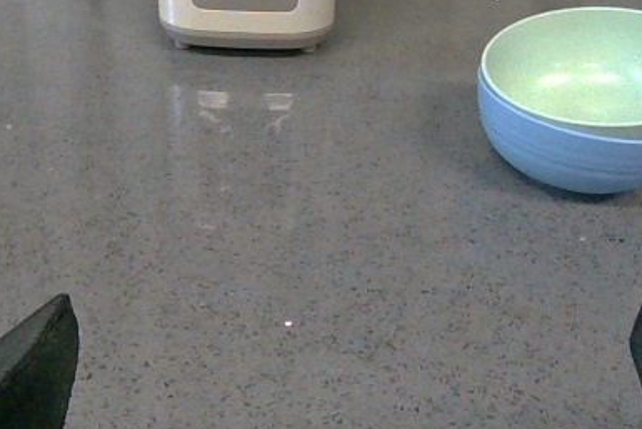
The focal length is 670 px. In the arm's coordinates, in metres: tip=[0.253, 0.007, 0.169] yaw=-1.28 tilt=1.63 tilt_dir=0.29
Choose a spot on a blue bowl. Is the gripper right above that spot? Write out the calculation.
Blue bowl: pixel (587, 151)
Where the gripper would land: below the picture
Offset right in the picture ~ 0.162 m
Offset up in the picture ~ 0.251 m
Picture right, in the arm's axes = (cos(yaw), sin(yaw)) = (cos(-1.28), sin(-1.28)) = (0.287, -0.958)
Picture up, in the arm's axes = (-sin(yaw), cos(yaw)) = (0.958, 0.287)
Move = offset right * picture right + offset up * picture up = 0.162 * (0.287, -0.958) + 0.251 * (0.958, 0.287) = (0.287, -0.083) m
Goal = tip + move = (0.253, 0.007) + (0.287, -0.083) = (0.540, -0.076) m
Distance to move = sqrt(0.287**2 + (-0.083)**2) = 0.299 m
Lined up (within 0.02 m)? 0.299 >= 0.02, so no
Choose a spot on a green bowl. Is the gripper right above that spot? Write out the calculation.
Green bowl: pixel (604, 69)
Where the gripper would land: below the picture
Offset right in the picture ~ 0.216 m
Offset up in the picture ~ 0.362 m
Picture right, in the arm's axes = (cos(yaw), sin(yaw)) = (cos(-1.28), sin(-1.28)) = (0.287, -0.958)
Picture up, in the arm's axes = (-sin(yaw), cos(yaw)) = (0.958, 0.287)
Move = offset right * picture right + offset up * picture up = 0.216 * (0.287, -0.958) + 0.362 * (0.958, 0.287) = (0.409, -0.103) m
Goal = tip + move = (0.253, 0.007) + (0.409, -0.103) = (0.662, -0.096) m
Distance to move = sqrt(0.409**2 + (-0.103)**2) = 0.422 m
Lined up (within 0.02 m)? 0.422 >= 0.02, so no
